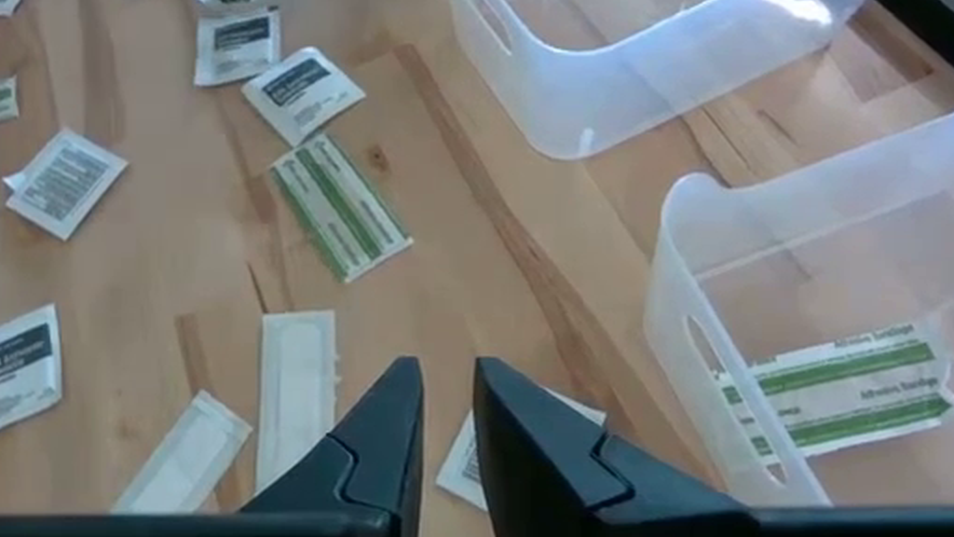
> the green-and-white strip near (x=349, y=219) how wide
41 mm.
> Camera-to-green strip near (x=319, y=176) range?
325 mm.
